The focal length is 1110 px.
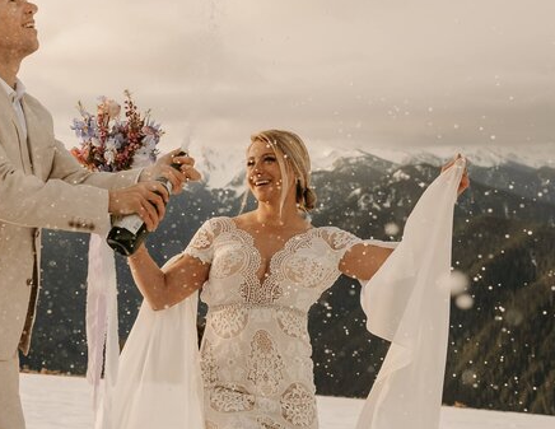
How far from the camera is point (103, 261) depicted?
5.59 meters

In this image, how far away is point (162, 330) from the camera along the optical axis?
6.27m

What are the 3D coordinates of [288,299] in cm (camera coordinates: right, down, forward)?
(6, 47, 614)

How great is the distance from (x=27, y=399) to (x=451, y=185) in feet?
43.5

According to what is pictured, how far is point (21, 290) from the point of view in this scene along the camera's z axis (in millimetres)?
4324

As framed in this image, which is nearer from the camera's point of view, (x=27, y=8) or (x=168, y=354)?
(x=27, y=8)

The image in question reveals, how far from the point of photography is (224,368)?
19.8 feet

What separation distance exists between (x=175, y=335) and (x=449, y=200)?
67.4 inches

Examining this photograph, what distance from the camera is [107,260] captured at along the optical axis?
5.59 meters

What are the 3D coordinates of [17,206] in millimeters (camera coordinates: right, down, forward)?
(-950, -27, 4002)

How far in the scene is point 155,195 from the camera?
4.47 m

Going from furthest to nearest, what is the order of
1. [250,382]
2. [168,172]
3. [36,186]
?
[250,382]
[168,172]
[36,186]

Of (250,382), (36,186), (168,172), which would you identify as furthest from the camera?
(250,382)

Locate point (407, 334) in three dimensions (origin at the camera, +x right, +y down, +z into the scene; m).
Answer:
(0.70, 0.65, 6.07)

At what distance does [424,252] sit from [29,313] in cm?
249

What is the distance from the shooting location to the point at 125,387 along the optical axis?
20.5 ft

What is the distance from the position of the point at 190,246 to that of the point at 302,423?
117 cm

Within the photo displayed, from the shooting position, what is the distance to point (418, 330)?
607 centimetres

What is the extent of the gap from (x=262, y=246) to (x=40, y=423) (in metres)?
9.05

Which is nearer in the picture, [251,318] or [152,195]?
[152,195]

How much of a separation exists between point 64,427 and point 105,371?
8868 millimetres

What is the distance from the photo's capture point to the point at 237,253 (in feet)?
20.3
